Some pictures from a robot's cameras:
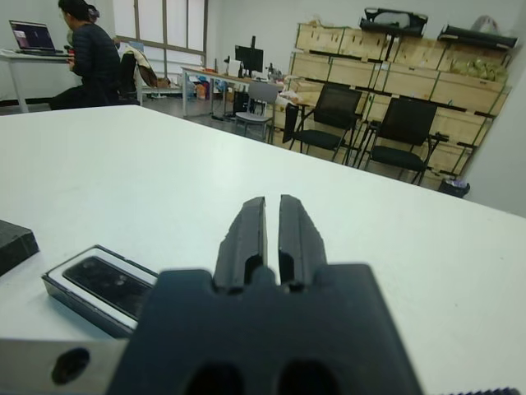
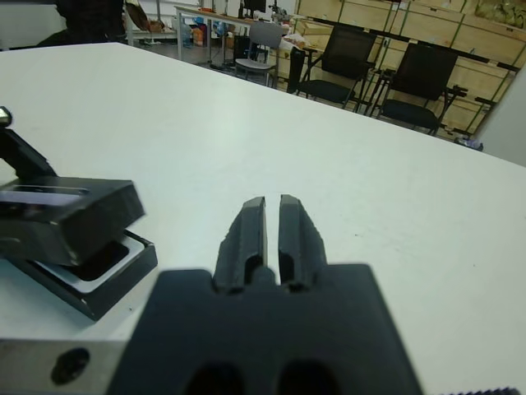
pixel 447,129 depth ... 92 inches.
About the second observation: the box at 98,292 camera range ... 5 inches.
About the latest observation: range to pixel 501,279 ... 9 inches.
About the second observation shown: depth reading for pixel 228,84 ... 23 inches.
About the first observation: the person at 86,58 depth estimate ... 71 inches.
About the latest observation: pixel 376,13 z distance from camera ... 91 inches.
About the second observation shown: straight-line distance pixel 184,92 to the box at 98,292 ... 18 inches.
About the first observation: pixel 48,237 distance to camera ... 10 inches.
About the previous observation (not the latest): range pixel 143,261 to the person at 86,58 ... 93 inches.
